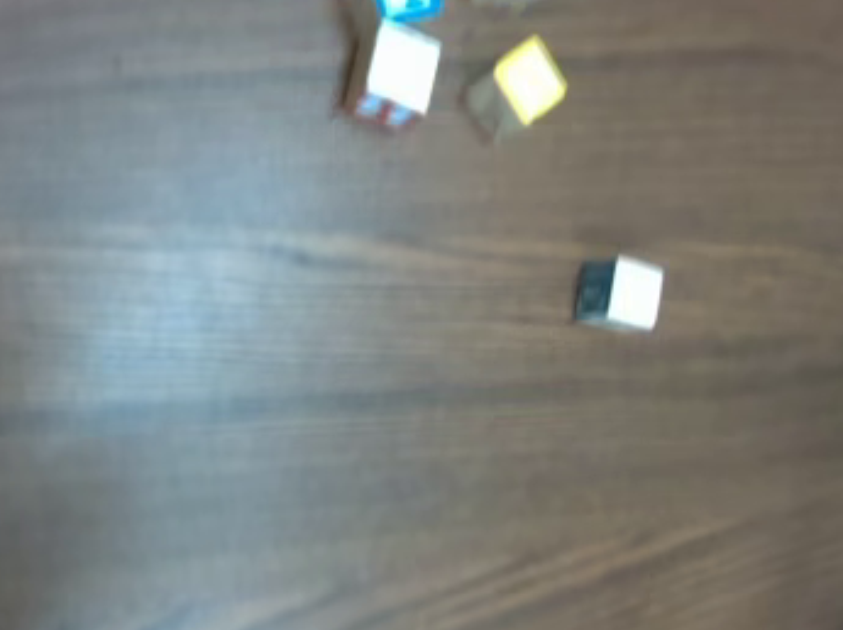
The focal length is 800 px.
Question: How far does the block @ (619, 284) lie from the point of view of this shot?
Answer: 15.6 in

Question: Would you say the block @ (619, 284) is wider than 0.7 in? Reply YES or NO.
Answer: YES

